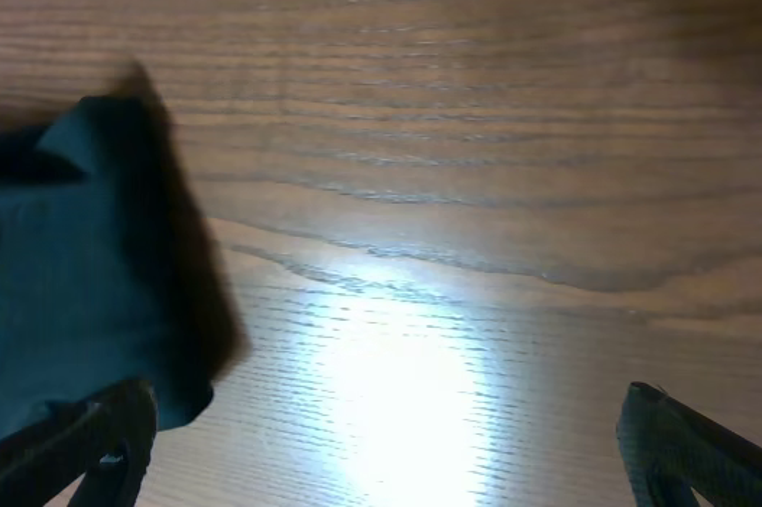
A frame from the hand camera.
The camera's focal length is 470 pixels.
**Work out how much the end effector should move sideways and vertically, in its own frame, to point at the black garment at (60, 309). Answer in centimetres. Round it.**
Left: 16 cm, down: 5 cm.

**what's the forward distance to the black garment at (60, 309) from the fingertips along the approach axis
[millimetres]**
About 114 mm.

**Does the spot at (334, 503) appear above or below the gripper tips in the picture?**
Below.

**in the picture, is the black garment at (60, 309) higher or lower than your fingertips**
Higher.

